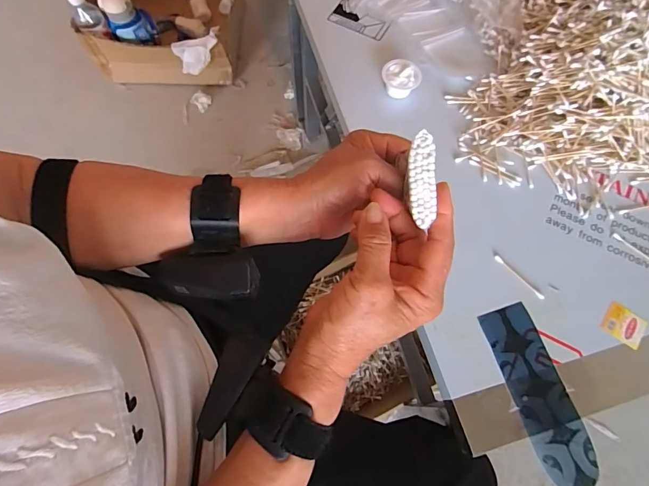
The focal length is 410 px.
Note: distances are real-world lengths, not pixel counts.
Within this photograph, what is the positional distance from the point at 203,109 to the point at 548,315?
3.223 ft

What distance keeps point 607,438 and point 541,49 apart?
30.75 inches

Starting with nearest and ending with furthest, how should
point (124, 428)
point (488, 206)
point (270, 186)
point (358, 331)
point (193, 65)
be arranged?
point (124, 428)
point (358, 331)
point (270, 186)
point (488, 206)
point (193, 65)

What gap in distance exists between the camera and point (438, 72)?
59.9cm

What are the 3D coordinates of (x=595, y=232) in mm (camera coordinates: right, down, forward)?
(344, -13, 513)

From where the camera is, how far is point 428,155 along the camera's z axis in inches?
10.20

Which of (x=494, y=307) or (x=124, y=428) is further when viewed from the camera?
(x=494, y=307)

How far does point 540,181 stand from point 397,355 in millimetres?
483

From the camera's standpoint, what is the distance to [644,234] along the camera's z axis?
512mm

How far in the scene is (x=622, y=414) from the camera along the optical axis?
0.856m

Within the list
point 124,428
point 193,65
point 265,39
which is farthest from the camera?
point 265,39

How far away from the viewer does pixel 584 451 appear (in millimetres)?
426

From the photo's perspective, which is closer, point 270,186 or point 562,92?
point 270,186

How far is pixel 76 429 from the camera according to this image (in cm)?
17.3

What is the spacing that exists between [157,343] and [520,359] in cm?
38.1

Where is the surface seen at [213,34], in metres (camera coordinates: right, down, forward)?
(-0.269, -0.508, 0.986)

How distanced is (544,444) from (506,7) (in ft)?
1.915

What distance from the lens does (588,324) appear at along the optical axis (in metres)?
0.472

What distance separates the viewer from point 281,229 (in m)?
0.319

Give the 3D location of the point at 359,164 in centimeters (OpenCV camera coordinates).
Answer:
(2.6, -5.8, 29.9)

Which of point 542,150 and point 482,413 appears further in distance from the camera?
point 542,150

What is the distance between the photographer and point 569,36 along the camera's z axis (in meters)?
0.534

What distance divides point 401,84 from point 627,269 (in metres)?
0.372
